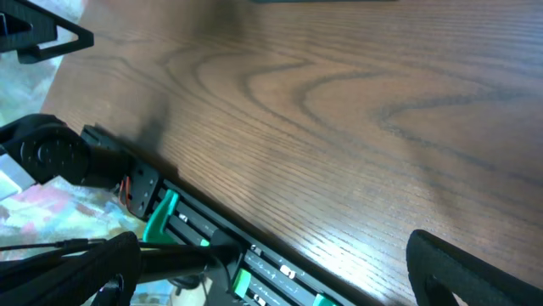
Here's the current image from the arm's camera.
What's the front-to-back distance from pixel (218, 264) to pixel (81, 125), relative to the camera?
=> The range offset of pixel (81, 125) beyond pixel (218, 264) is 13.2 inches.
Is pixel (38, 56) out past 21 inches from the camera? Reply YES or NO.
=> NO.
Does the camera see pixel (179, 37) at a greater distance than pixel (398, 133)? Reply YES or NO.
=> YES.
